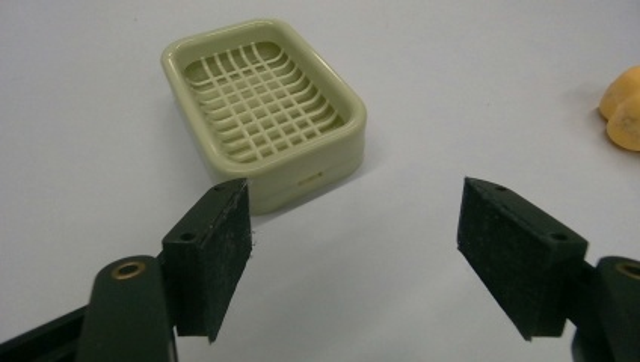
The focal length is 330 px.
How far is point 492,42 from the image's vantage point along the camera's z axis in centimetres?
26.5

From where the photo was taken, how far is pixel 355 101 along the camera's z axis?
0.173m

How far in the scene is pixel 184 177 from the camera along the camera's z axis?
182 mm

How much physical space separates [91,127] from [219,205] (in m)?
0.174

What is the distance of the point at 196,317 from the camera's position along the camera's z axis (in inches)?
2.73

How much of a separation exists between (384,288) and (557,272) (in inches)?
3.50

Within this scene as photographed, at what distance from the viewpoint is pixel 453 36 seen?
0.883ft

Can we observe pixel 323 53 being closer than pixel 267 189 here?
No

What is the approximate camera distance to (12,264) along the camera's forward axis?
15.1cm

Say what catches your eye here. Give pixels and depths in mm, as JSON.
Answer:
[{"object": "dish", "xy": [264, 106], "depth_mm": 193}]

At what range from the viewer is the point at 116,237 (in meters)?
0.160

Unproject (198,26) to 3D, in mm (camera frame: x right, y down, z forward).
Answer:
(-102, -129, 272)

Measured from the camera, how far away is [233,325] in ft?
0.452

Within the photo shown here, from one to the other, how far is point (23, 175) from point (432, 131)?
23.8 cm

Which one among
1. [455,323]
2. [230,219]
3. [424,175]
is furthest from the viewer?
[424,175]

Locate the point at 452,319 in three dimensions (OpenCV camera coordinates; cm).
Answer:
(5.7, 5.9, 14.0)

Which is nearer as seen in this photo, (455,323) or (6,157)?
(455,323)

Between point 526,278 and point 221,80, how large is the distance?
196 millimetres
